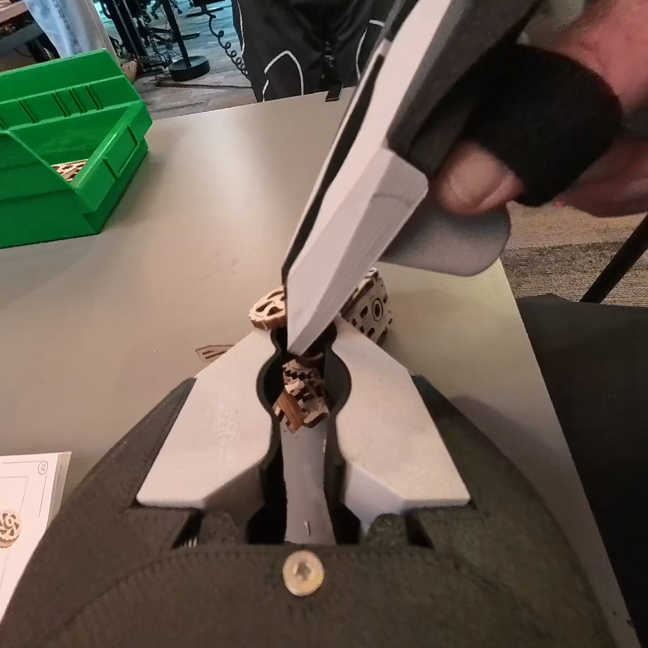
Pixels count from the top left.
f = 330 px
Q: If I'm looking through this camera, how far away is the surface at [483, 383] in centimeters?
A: 18.5 centimeters
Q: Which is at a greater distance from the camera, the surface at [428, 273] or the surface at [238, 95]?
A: the surface at [238, 95]
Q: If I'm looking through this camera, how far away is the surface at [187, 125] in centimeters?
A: 48.4 centimeters
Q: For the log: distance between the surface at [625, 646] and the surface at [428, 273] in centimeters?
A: 20.1 centimeters
